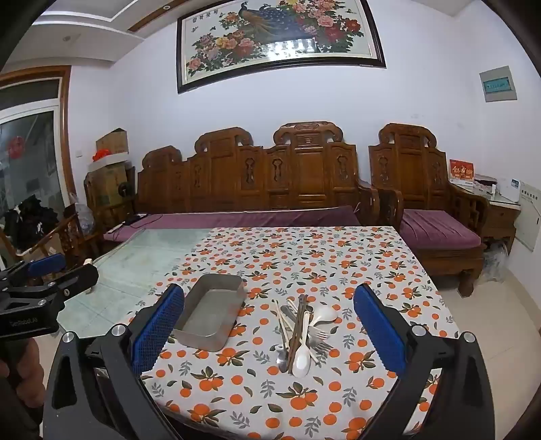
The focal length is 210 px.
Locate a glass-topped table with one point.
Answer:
(142, 257)

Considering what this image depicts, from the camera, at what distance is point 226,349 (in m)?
0.368

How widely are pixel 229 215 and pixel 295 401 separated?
1.371m

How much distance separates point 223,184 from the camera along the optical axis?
164.7cm

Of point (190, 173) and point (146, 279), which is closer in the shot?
point (146, 279)

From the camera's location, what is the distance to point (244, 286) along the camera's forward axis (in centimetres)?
56.3

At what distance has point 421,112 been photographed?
3.683 ft

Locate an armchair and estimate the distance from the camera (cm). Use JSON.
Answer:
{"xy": [433, 217], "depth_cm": 107.8}

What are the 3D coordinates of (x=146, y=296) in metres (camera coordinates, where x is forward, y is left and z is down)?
(0.529, 0.373, 0.205)

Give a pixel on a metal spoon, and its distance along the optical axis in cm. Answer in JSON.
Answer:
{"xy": [281, 359], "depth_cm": 33.7}

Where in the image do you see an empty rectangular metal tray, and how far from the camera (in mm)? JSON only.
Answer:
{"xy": [211, 316], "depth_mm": 454}

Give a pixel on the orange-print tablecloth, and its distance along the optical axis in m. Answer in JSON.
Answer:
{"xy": [304, 257], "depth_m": 0.675}

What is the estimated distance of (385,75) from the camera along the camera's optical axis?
3.635 feet

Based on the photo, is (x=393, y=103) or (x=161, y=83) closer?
(x=393, y=103)

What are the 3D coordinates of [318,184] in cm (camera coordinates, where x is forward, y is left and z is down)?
(146.5, -36.0, -31.9)

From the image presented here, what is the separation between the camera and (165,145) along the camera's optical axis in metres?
1.744

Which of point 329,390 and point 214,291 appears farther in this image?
point 214,291

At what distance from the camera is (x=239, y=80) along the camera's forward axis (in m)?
1.394

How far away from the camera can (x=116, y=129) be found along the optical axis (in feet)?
5.928

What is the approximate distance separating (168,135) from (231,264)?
166.5 cm

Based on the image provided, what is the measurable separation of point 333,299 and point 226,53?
6.350ft

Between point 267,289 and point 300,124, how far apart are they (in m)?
1.310
